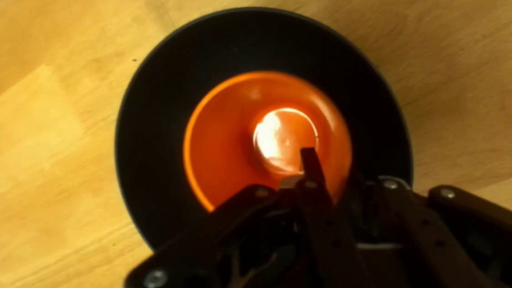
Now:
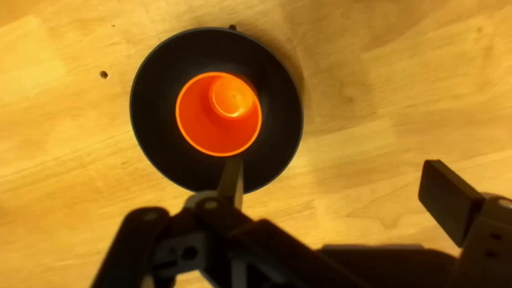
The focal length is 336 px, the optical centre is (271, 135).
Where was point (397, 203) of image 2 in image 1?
out of view
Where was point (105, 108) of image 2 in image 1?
hidden
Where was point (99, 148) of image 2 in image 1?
[128, 234]
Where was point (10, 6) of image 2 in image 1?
[20, 57]
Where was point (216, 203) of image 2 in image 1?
on the gripper
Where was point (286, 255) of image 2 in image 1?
on the gripper
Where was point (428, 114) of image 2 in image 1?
out of view
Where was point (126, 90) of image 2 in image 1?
hidden
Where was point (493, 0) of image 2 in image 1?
out of view
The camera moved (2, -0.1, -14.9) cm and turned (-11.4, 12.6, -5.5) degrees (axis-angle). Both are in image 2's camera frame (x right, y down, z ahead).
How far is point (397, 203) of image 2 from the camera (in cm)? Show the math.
Match in image 1: out of view, so can't triangulate
Estimated depth ~ 42.0 cm
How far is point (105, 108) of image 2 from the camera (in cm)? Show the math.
Match in image 1: hidden, so can't triangulate
Estimated depth ~ 40.2 cm
